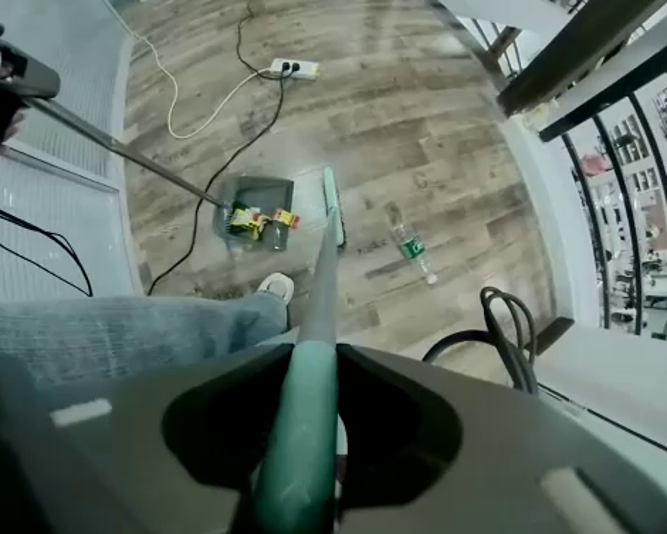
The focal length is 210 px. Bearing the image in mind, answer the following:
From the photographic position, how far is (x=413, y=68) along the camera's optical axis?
747mm

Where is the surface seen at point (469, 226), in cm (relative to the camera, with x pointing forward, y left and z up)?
(78.3, -54.6, 15.2)

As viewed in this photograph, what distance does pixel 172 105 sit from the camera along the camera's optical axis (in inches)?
26.81

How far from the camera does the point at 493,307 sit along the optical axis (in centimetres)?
80.4

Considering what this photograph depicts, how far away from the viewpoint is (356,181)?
0.749m

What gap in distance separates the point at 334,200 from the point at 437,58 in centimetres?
101.8

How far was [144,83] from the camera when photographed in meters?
0.656

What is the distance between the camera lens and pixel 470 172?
778mm

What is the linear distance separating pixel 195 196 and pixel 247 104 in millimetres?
450

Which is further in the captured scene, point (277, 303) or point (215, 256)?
point (215, 256)

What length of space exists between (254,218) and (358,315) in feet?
1.665

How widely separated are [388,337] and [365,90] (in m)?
1.005

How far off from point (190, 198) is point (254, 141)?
340mm

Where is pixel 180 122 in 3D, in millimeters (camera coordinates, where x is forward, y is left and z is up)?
(690, 673, 628)

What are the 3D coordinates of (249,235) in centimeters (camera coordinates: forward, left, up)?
(72.8, 30.2, 11.2)

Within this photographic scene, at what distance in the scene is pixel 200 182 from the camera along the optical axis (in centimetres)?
71.0

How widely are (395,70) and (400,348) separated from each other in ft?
3.936

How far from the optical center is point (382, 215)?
75.8 centimetres

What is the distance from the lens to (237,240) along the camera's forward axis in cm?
72.9

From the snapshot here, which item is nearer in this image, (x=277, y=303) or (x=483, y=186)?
(x=277, y=303)
